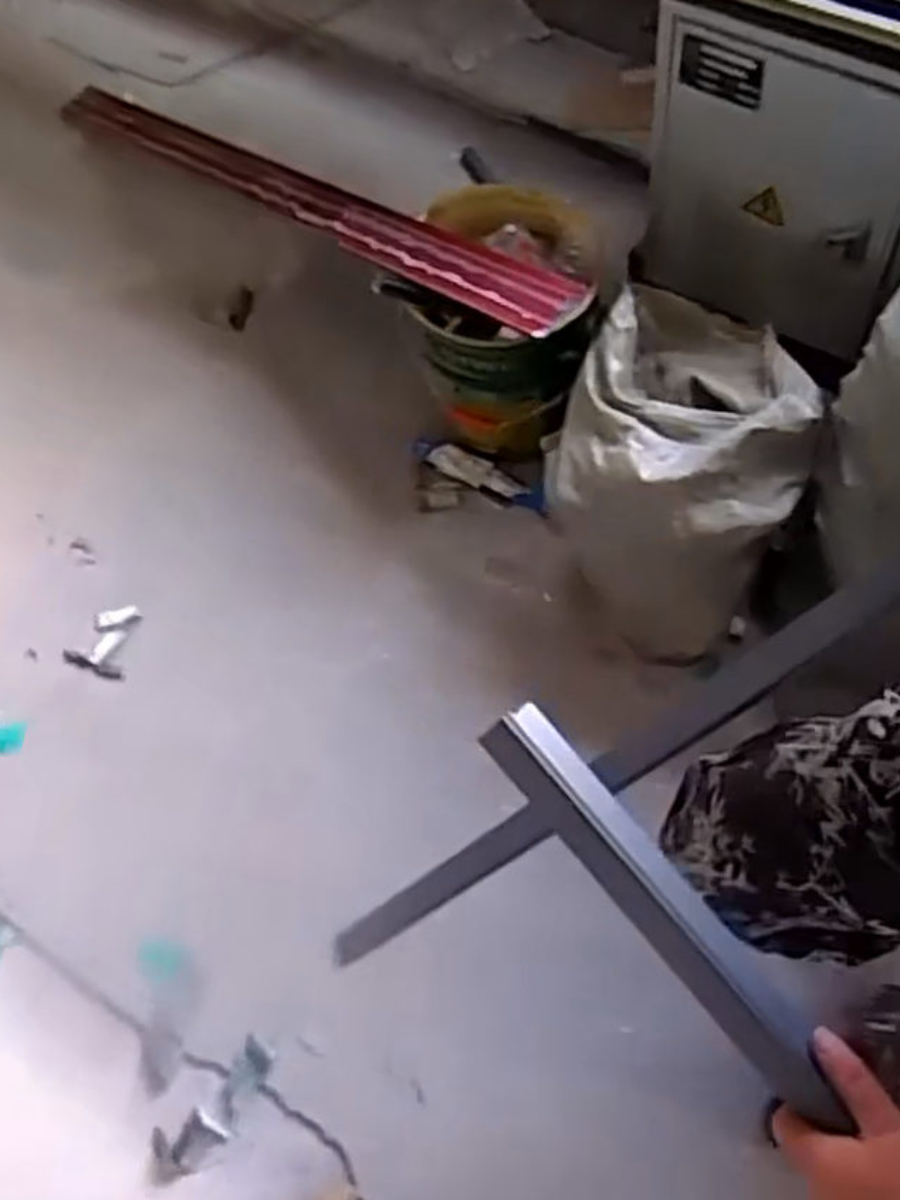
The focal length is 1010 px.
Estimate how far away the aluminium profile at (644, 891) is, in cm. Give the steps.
Edge pixels: (505, 715), (851, 1127)
True span ~ 31.1 cm
Span in the image = sqrt((851 - 505)**2 + (1127 - 715)**2) = 538 px
Distance = focal length * true span / span in the image = 1010 * 31.1 / 538 = 58.4 cm
